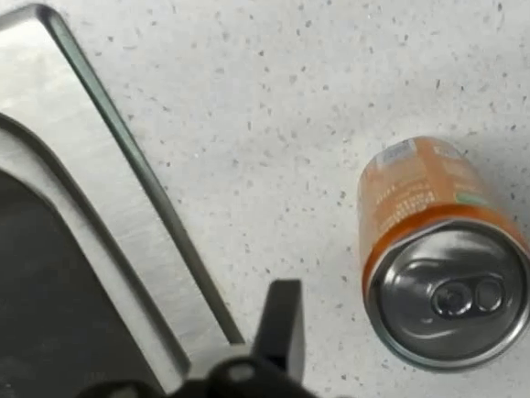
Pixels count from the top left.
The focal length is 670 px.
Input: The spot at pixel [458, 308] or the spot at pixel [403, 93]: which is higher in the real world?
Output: The spot at pixel [458, 308]
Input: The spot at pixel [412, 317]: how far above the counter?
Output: 0.103 m
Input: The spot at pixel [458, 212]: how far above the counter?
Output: 0.101 m
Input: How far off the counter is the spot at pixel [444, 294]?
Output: 0.104 m
